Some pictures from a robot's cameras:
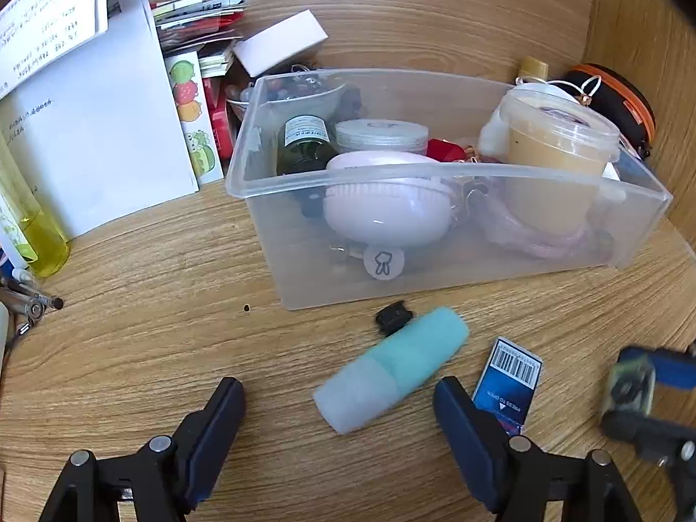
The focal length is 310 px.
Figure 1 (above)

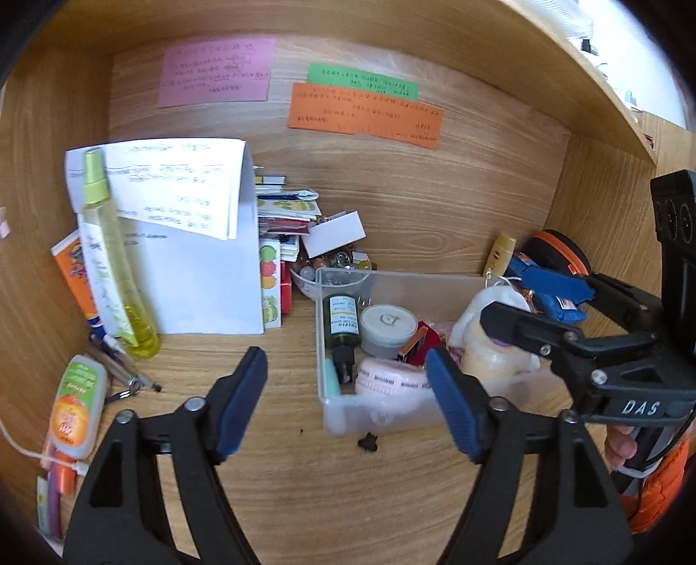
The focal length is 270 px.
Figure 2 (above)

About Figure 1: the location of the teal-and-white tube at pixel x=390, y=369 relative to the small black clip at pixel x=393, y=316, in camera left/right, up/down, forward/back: 6 millimeters left, 18 millimeters down and 29 millimeters back
